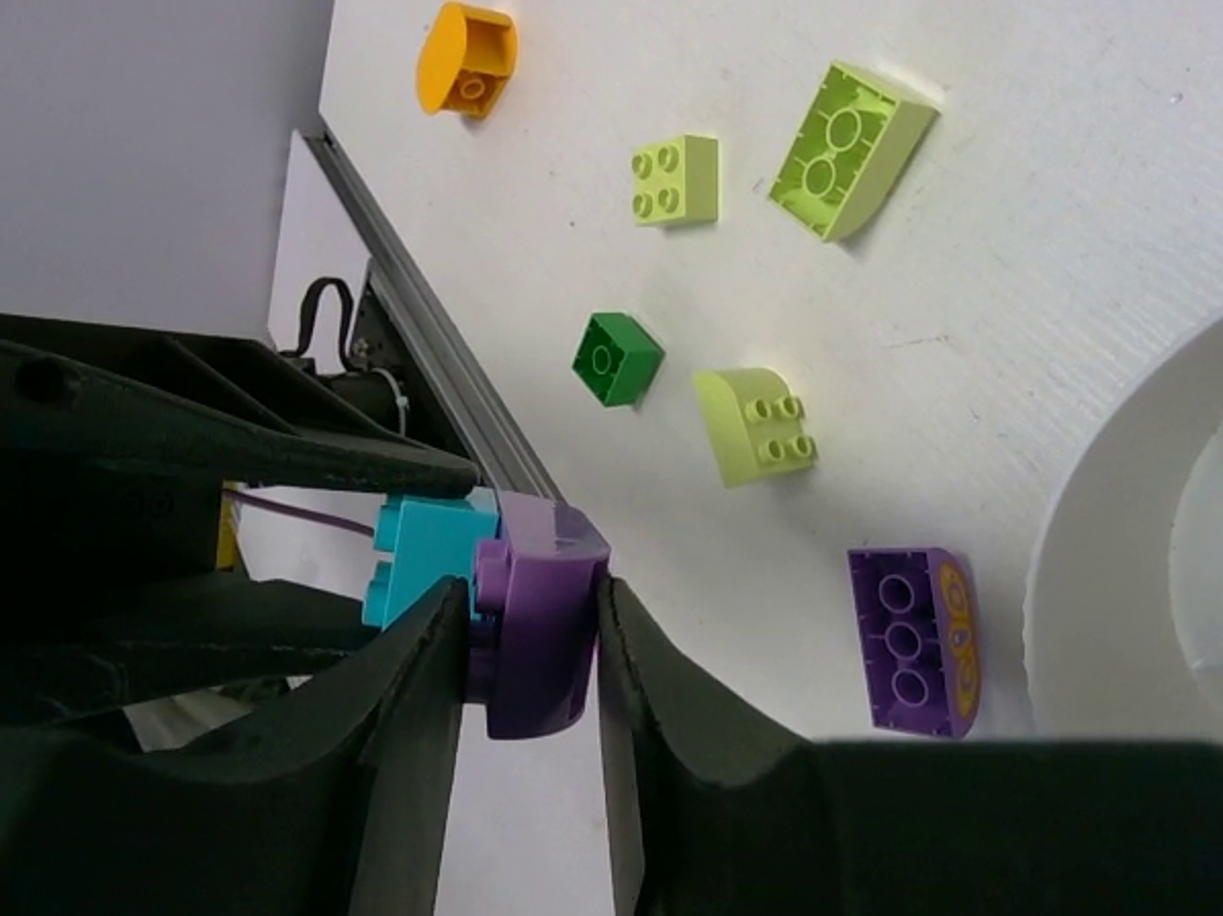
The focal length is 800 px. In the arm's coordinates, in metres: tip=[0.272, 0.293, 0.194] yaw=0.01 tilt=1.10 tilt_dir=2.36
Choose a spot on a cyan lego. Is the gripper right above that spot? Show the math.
Cyan lego: at (430, 536)
Where the gripper would land: (1006, 493)
Gap right in the image ~ -0.020 m
Gap up in the image ~ 0.008 m (measured parallel to the ground, though from here the point appears below the landing spot)
Image right, in the arm's axes = (cos(yaw), sin(yaw)) = (cos(0.01), sin(0.01)) = (1.000, 0.010)
Image up, in the arm's axes = (-sin(yaw), cos(yaw)) = (-0.010, 1.000)
Move = gap right * image right + gap up * image up = -0.020 * (1.000, 0.010) + 0.008 * (-0.010, 1.000) = (-0.020, 0.008) m
New position = tip + move = (0.272, 0.293) + (-0.020, 0.008) = (0.252, 0.301) m
Length of the move = sqrt((-0.020)**2 + 0.008**2) = 0.022 m
Lined up (within 0.02 m)? 0.022 >= 0.02, so no
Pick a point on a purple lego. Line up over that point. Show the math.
Purple lego: at (911, 591)
Where the gripper would land: (1006, 493)
Gap right in the image ~ -0.017 m
Gap up in the image ~ -0.034 m
Image right, in the arm's axes = (cos(yaw), sin(yaw)) = (cos(0.01), sin(0.01)) = (1.000, 0.010)
Image up, in the arm's axes = (-sin(yaw), cos(yaw)) = (-0.010, 1.000)
Move = gap right * image right + gap up * image up = -0.017 * (1.000, 0.010) + (-0.034) * (-0.010, 1.000) = (-0.017, -0.034) m
New position = tip + move = (0.272, 0.293) + (-0.017, -0.034) = (0.255, 0.259) m
Length of the move = sqrt((-0.017)**2 + (-0.034)**2) = 0.038 m
Lined up before moving (within 0.02 m)? 0.038 >= 0.02, so no
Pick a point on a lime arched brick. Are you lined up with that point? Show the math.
Lime arched brick: at (866, 123)
Where the gripper would land: (1006, 493)
Gap right in the image ~ -0.045 m
Gap up in the image ~ 0.114 m
Image right, in the arm's axes = (cos(yaw), sin(yaw)) = (cos(0.01), sin(0.01)) = (1.000, 0.010)
Image up, in the arm's axes = (-sin(yaw), cos(yaw)) = (-0.010, 1.000)
Move = gap right * image right + gap up * image up = -0.045 * (1.000, 0.010) + 0.114 * (-0.010, 1.000) = (-0.046, 0.114) m
New position = tip + move = (0.272, 0.293) + (-0.046, 0.114) = (0.226, 0.407) m
Length of the move = sqrt((-0.046)**2 + 0.114**2) = 0.123 m
Lined up (within 0.02 m)? 0.123 >= 0.02, so no
